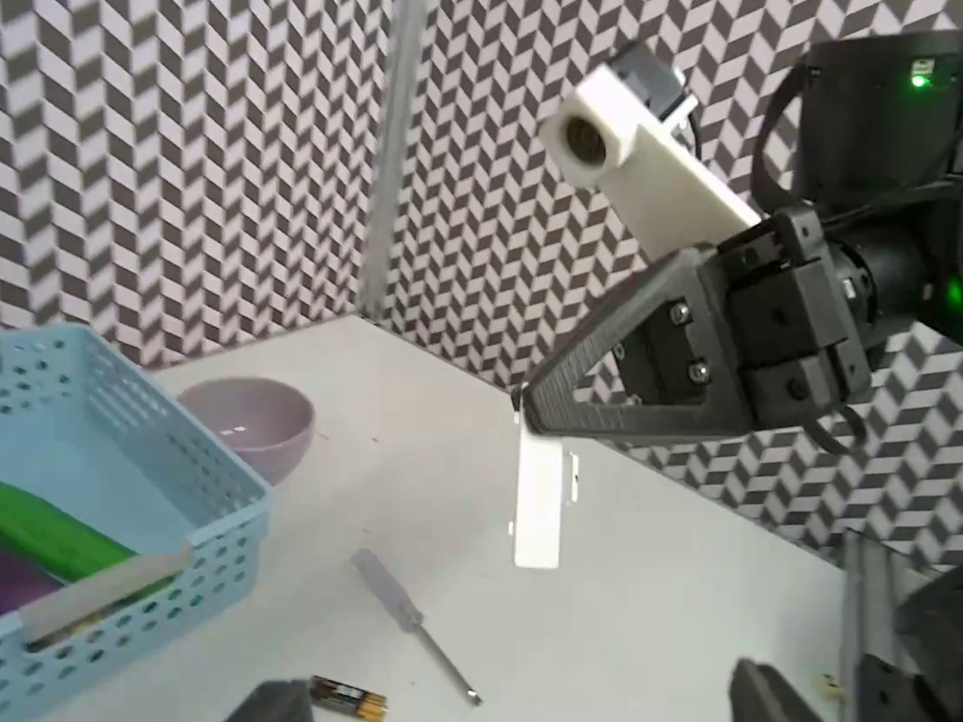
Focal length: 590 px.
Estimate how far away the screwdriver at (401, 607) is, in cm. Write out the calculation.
Physical size ≈ 13.8 cm
Endpoints: (357, 552), (479, 705)
Size in the image = √((479 - 357)² + (705 - 552)²) = 196 px
Depth = focal length · physical size / size in the image = 590 · 13.8 / 196 = 41.5 cm
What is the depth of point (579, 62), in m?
0.701
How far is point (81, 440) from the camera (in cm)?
51.7
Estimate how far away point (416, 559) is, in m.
0.481
